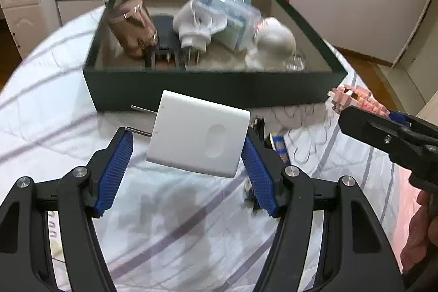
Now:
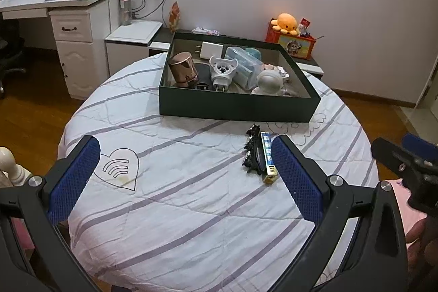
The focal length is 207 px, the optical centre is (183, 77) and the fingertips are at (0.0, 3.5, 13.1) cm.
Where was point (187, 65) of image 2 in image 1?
[137, 23]
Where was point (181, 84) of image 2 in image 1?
[132, 52]
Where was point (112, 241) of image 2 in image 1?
out of view
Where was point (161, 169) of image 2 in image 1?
[107, 227]
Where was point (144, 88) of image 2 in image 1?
[75, 64]
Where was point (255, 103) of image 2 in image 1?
[256, 82]
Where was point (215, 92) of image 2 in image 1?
[183, 72]
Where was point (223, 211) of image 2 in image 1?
[221, 284]
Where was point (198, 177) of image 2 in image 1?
[174, 235]
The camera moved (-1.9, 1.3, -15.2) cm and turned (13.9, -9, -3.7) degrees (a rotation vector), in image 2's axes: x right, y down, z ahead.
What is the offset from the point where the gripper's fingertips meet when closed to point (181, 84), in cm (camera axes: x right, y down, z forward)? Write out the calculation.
Same point in image 1: (132, 52)
Lens distortion: small
Corrected for the turn = (132, 52) rotated by (-13.9, 9, 3.7) degrees = (166, 100)
Disparity in y = 100 - 84 = 16 px
Pixels from centre = 100 - 77 = 23 px
Depth = (focal length · move down - pixels from centre · move ahead) / disparity = (207 · 1.3 - 23 · (-15.2)) / 16 = (269.1 - (-349.6)) / 16 = 618.7 / 16 = 38.7 cm
Right of the camera ≈ -0.5 cm
Down from the camera ≈ 1.4 cm
From the fingertips = (right, down, depth) - fingertips = (-0.5, 1.4, 38.7) - (0.0, 3.5, 13.1) = (-0.5, -2.1, 25.6) cm
Would the fingertips close on that exact spot? no
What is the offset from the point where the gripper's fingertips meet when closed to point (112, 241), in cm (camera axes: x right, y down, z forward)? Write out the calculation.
Same point in image 1: out of view, so can't triangulate
Depth by eye ≈ 15.6 cm
Right of the camera ≈ -7.5 cm
Down from the camera ≈ 17.3 cm
From the fingertips = (right, down, depth) - fingertips = (-7.5, 17.3, 15.6) - (0.0, 3.5, 13.1) = (-7.5, 13.8, 2.5) cm
Would the fingertips close on that exact spot? no
